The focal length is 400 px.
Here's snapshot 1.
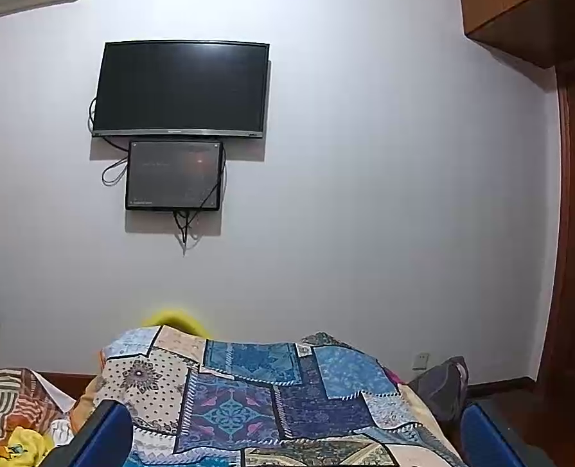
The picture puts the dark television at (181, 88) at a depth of 1.56 m.
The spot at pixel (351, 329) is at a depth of 1.81 m.
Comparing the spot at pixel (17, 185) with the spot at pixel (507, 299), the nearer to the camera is the spot at pixel (17, 185).
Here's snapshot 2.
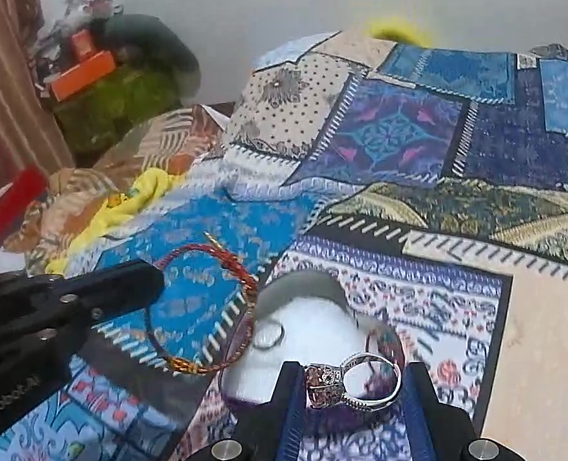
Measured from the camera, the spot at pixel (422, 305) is 0.25 m away.
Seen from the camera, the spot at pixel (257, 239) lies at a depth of 0.37 m.
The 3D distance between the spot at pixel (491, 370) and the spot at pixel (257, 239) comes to 0.23 m.
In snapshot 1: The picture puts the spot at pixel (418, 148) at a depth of 1.83 m.
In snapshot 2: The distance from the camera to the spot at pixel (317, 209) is 0.38 m.
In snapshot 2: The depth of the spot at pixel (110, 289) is 0.15 m.
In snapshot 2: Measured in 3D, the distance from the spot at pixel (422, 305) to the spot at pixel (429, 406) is 0.18 m.
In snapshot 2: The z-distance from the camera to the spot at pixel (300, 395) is 0.11 m.
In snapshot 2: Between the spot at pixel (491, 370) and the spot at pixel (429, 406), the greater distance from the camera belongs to the spot at pixel (491, 370).
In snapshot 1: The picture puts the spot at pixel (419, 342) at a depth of 1.89 m.
